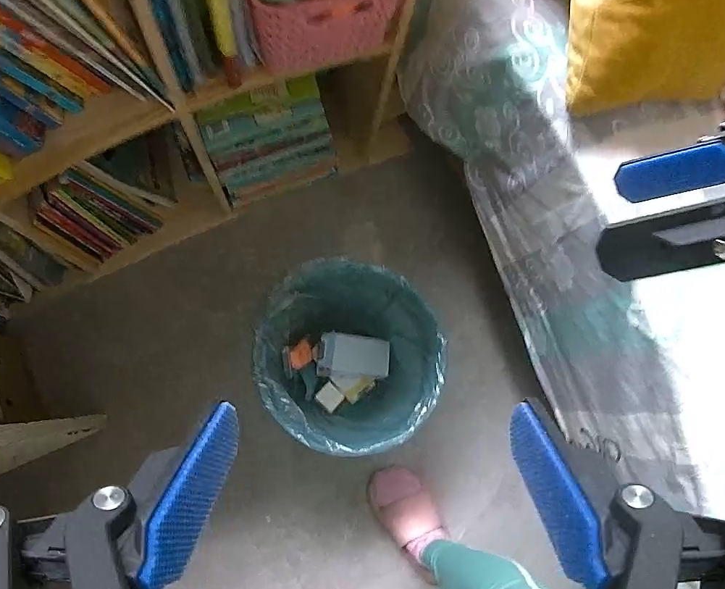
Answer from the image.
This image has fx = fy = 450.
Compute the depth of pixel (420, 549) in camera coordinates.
Around 68.6 cm.

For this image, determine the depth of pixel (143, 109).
Around 46.3 cm.

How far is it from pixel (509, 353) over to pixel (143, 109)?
Around 77.7 cm.

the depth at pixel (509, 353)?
Around 86.7 cm.

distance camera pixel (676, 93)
Around 42.3 cm.

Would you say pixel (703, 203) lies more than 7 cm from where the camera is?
Yes.

